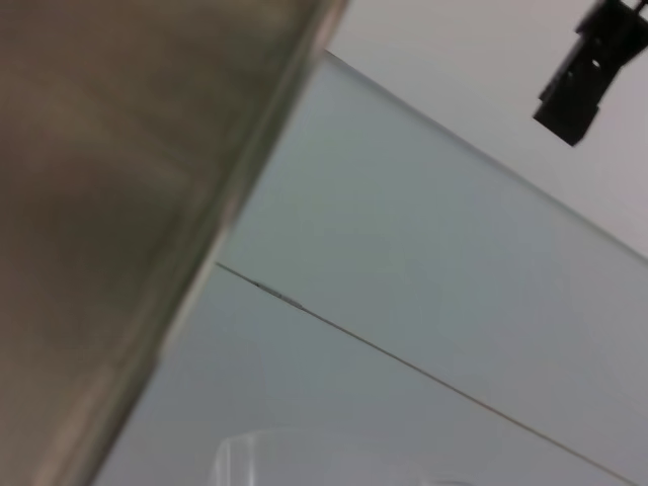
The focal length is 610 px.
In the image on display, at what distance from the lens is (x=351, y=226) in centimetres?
64.9

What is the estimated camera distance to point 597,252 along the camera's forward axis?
0.858 m

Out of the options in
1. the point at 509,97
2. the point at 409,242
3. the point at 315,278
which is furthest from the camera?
the point at 509,97

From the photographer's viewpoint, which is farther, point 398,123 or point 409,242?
point 398,123

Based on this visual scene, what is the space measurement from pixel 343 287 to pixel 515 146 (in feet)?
1.268

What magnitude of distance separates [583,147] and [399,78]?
0.259 m

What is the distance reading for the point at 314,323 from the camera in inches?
21.77

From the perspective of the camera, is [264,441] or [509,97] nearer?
[264,441]

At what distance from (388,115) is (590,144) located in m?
0.267

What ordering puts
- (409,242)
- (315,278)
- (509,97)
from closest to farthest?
(315,278)
(409,242)
(509,97)

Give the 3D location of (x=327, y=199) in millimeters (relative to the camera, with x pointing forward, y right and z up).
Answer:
(656, -4, 48)

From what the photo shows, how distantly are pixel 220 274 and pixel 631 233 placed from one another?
649 millimetres

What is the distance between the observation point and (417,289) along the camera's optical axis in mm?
642

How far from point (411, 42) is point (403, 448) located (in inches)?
19.49

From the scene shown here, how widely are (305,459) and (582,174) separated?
584mm

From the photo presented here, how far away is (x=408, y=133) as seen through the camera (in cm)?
80.4

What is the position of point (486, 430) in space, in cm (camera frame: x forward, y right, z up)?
(57.7, 14.5, -17.4)

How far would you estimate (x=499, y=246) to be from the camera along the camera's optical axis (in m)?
0.756

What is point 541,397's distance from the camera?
0.637m

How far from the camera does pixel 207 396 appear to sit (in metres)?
0.466

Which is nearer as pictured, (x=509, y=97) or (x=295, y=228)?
(x=295, y=228)

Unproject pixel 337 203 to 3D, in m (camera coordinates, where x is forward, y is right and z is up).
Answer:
(0.660, 0.007, 0.045)

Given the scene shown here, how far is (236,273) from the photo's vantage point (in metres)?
0.543
